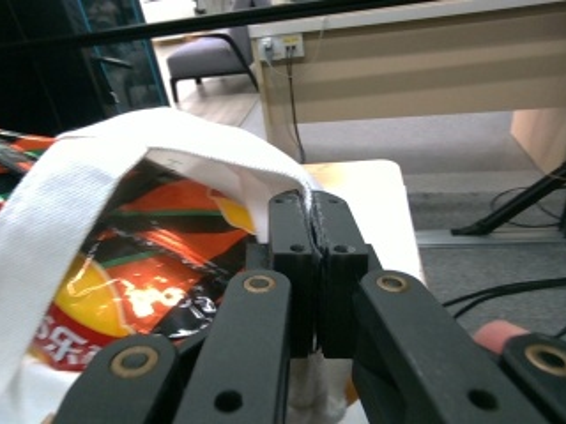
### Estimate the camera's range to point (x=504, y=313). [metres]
1.09

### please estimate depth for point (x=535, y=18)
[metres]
1.27

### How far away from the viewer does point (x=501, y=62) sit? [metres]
1.37

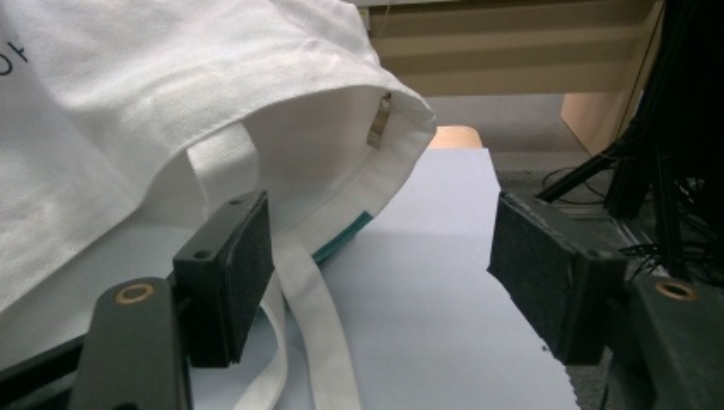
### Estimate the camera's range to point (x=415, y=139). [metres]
0.20

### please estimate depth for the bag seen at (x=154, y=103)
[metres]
0.14

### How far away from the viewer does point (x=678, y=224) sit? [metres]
1.11

